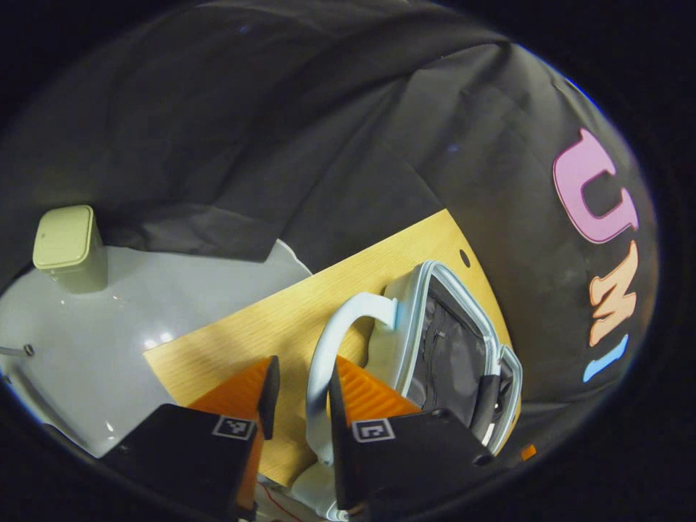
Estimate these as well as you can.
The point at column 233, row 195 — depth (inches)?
23.4 inches
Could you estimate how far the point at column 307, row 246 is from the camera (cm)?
99.9 centimeters
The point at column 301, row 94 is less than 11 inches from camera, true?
nope
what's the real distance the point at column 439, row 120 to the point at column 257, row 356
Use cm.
72.6 centimeters
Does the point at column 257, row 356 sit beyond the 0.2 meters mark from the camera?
nope
